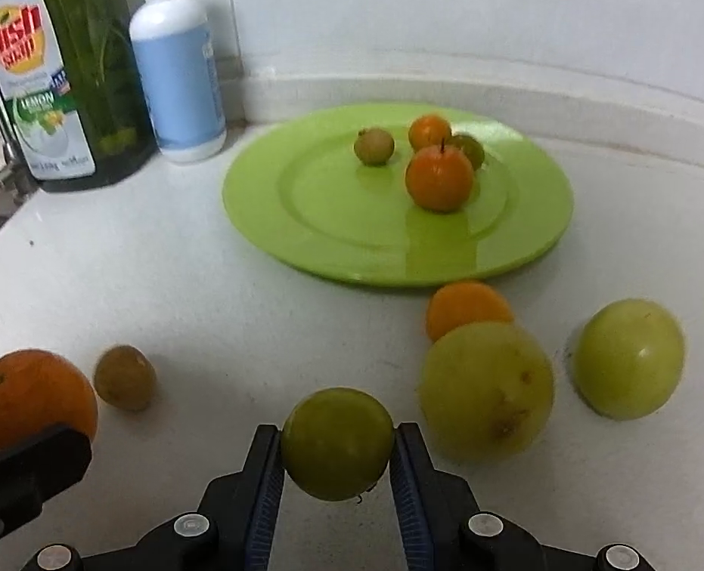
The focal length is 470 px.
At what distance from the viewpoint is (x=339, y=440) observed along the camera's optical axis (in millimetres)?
105

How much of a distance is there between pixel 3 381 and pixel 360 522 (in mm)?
126

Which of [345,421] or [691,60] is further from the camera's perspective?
[691,60]

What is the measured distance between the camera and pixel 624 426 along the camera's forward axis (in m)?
0.17

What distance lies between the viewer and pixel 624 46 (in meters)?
0.31

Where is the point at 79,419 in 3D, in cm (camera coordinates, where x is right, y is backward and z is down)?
(-8.1, -11.7, 3.9)

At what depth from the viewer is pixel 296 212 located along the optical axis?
276 millimetres

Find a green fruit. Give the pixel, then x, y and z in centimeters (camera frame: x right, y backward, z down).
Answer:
(337,443), at (-0.3, -10.5, 3.7)

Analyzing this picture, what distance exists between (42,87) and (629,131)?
1.590 feet

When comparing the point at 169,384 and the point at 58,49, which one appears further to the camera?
the point at 58,49

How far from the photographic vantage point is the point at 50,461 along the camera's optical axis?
0.312ft

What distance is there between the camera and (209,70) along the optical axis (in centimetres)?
31.6

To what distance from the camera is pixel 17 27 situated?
0.768 feet

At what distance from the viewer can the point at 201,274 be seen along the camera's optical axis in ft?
0.83

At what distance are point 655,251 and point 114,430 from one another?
0.32m

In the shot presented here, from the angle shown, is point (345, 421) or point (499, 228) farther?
point (499, 228)

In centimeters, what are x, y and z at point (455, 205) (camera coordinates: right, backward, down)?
(6.1, -26.8, -4.7)

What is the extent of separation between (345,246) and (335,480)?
0.507ft
